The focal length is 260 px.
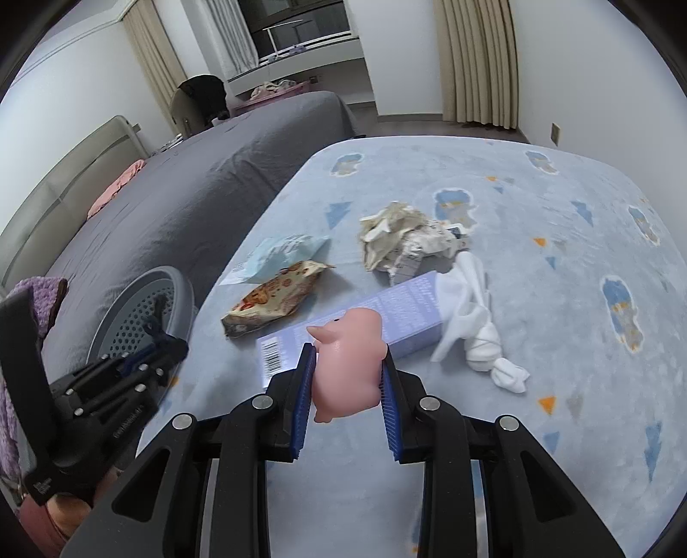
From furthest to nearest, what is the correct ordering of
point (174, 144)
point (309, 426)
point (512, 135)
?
point (174, 144) > point (512, 135) > point (309, 426)

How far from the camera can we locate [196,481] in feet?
0.163

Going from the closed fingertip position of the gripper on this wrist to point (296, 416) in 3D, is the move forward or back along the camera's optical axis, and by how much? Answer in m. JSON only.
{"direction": "back", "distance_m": 0.056}

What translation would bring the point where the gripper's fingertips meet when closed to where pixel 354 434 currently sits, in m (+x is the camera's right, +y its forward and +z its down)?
(0.005, 0.040, 0.064)

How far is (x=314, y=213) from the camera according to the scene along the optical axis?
34.1 cm

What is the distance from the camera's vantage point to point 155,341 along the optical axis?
6.25 inches

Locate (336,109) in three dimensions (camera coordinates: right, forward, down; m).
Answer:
(-0.038, 0.951, -0.801)

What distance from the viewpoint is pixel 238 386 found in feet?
0.693

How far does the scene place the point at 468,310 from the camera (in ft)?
0.558

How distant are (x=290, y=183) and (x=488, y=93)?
170.9cm

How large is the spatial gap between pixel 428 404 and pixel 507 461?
3.1cm

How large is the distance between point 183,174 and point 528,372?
912mm

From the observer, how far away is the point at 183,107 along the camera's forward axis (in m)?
1.343

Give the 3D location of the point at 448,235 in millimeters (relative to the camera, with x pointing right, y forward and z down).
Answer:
(94, 223, -52)

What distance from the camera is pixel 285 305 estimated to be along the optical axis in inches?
9.35

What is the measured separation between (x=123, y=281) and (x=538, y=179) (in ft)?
2.490

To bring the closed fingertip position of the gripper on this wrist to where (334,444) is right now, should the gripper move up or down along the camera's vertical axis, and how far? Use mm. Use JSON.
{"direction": "down", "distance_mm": 72}

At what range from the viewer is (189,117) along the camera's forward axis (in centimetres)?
146.2

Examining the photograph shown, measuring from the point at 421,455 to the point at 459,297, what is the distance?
128 mm

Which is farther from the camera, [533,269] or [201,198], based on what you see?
[201,198]

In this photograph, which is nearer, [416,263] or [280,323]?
[416,263]

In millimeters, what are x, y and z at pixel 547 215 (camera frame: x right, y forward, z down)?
(251, 246, -97)

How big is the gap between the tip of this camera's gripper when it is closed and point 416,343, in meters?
0.073

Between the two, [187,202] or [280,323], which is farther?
[187,202]

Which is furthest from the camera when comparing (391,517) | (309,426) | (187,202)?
(187,202)

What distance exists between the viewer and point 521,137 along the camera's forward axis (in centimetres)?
120.8

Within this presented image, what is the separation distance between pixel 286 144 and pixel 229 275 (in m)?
0.695
